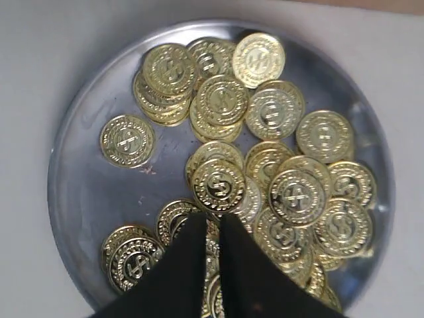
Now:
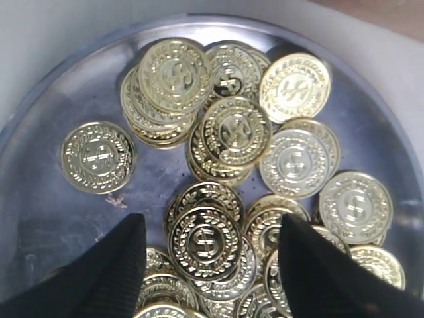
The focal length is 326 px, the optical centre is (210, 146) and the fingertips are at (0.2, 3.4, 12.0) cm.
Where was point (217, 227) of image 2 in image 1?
[225, 172]
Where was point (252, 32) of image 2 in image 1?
[218, 27]
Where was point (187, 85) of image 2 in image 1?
[179, 74]
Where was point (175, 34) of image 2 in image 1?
[163, 41]
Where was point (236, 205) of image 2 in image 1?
[235, 154]
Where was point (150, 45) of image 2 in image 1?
[147, 52]
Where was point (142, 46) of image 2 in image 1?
[142, 55]
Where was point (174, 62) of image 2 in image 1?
[167, 60]
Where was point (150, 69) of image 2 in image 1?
[151, 68]
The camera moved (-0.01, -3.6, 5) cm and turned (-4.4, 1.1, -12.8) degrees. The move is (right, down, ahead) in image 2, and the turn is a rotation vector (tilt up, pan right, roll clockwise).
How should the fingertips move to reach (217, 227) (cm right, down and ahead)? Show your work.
In image 1: (225, 172)
Lens distortion: small
Without the rotation = (225, 172) rotated by (4.4, -1.1, 12.8) degrees = (215, 149)
Shift in y = 149 − 227 = -78 px
Pixels from centre = 149 − 146 = 3 px
Depth = (focal length × move down − pixels from centre × move ahead) / shift = (326 × (-3.6) − 3 × 5) / (-78) = (-1173.6 − 15) / (-78) = -1188.6 / (-78) = 15.2 cm
Right of the camera = (x − centre x) × depth / focal length = (217 − 210) × 15.2 / 326 = 0.3 cm
Down from the camera = (y − centre y) × depth / focal length = (227 − 146) × 15.2 / 326 = 3.8 cm
From the fingertips = (right, down, depth) − fingertips = (0.3, 3.8, 15.2) − (0.2, 3.4, 12.0) = (0.1, 0.4, 3.2) cm
Between the fingers? no
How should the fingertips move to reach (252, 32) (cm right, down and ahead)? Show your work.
In image 1: (218, 27)
Lens distortion: small
Without the rotation = (218, 27) rotated by (4.4, -1.1, 12.8) degrees = (242, 2)
Shift in y = 2 − 32 = -30 px
Pixels from centre = 2 − 146 = -144 px
Depth = (focal length × move down − pixels from centre × move ahead) / shift = (326 × (-3.6) − (-144) × 5) / (-30) = (-1173.6 − (-720)) / (-30) = -453.6 / (-30) = 15.1 cm
Right of the camera = (x − centre x) × depth / focal length = (252 − 210) × 15.1 / 326 = 1.9 cm
Down from the camera = (y − centre y) × depth / focal length = (32 − 146) × 15.1 / 326 = -5.3 cm
From the fingertips = (right, down, depth) − fingertips = (1.9, -5.3, 15.1) − (0.2, 3.4, 12.0) = (1.7, -8.7, 3.1) cm
Between the fingers? no
